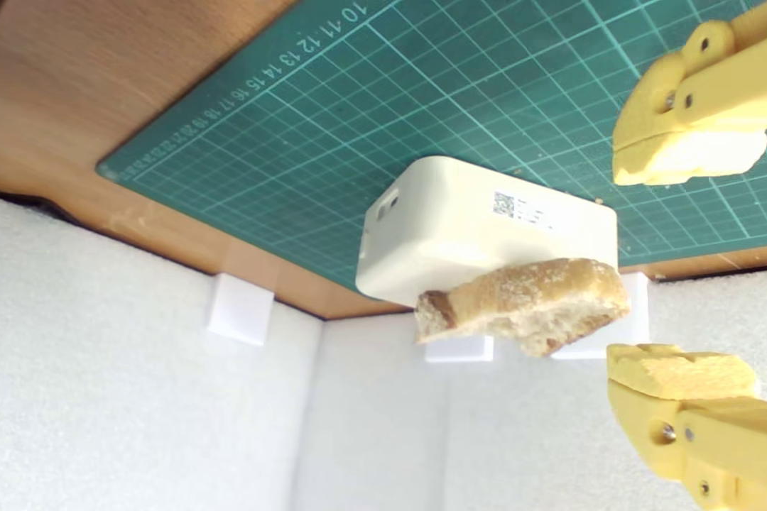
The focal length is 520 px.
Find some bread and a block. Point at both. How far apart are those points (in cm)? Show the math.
Bread: at (523, 306), depth ~ 27.6 cm
Block: at (459, 234), depth ~ 29.8 cm
Difference across the image ~ 4.8 cm
Depth difference = 29.8 - 27.6 = 2.2 cm
Distance = sqrt(difference across the image**2 + depth difference**2) = sqrt(4.8**2 + 2.2**2) = 5.3 cm
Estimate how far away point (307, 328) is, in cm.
70.7
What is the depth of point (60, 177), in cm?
44.3
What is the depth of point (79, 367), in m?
0.510
